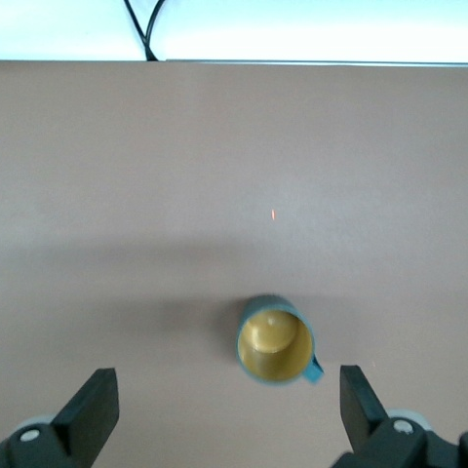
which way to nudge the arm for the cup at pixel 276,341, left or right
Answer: Right.
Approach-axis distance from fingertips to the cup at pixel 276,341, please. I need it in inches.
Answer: ~11.8 inches.
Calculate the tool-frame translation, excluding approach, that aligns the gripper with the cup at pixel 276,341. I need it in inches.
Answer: 1.6 inches right and 4.3 inches down.
